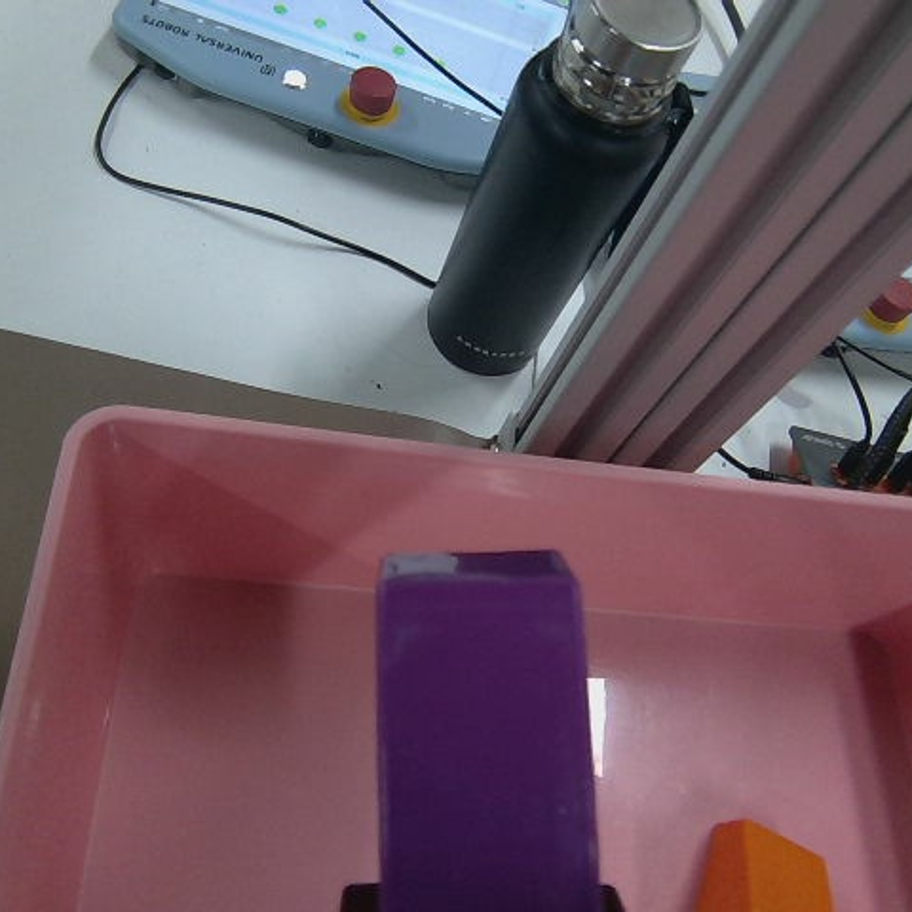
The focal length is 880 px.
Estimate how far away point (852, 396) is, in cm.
57.1
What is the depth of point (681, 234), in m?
0.224
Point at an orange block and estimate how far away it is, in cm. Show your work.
Location: (757, 873)
Endpoints: (707, 866), (825, 866)
Size in pixels = 825 − 707 = 118 px
Physical size ≈ 3.8 cm
Depth = focal length × physical size ÷ size in pixels = 880 × 3.8 ÷ 118 = 28.3 cm
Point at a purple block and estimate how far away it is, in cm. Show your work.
Location: (487, 789)
Endpoints: (378, 733), (587, 731)
Size in pixels = √((587 − 378)² + (733 − 731)²) = 209 px
Physical size ≈ 3.1 cm
Depth = focal length × physical size ÷ size in pixels = 880 × 3.1 ÷ 209 = 13.1 cm
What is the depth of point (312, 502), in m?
0.275
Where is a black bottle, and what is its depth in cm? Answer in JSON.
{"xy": [589, 128], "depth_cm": 36.7}
